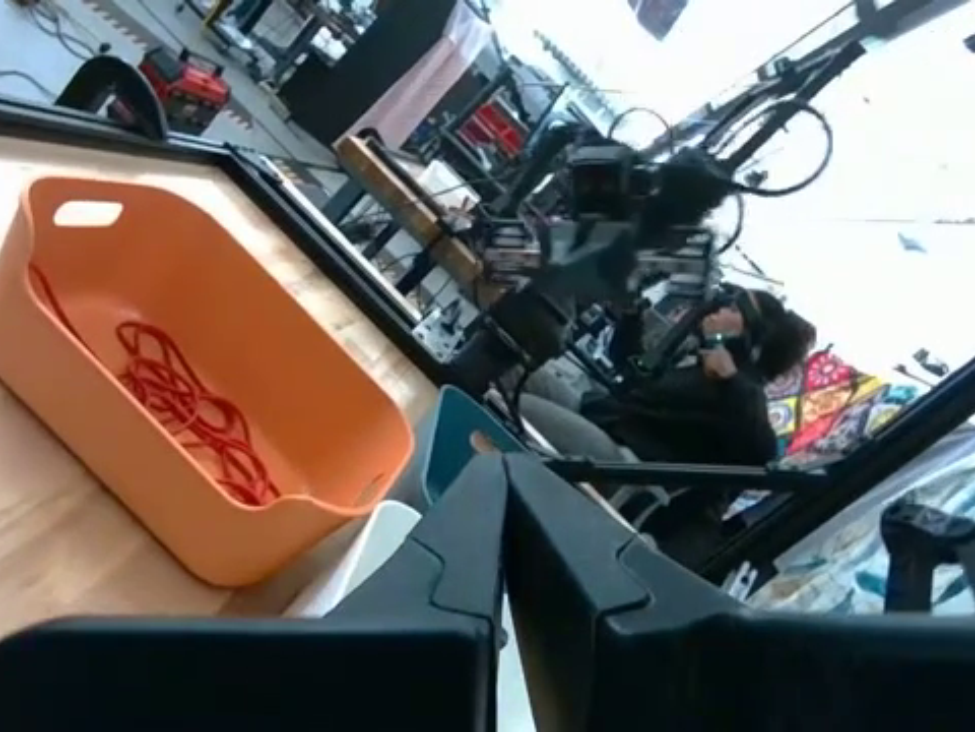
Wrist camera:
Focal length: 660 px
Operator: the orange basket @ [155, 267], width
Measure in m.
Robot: The orange basket @ [155, 267]: about 0.180 meters.
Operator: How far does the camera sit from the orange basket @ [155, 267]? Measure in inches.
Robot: That's 15.2 inches.
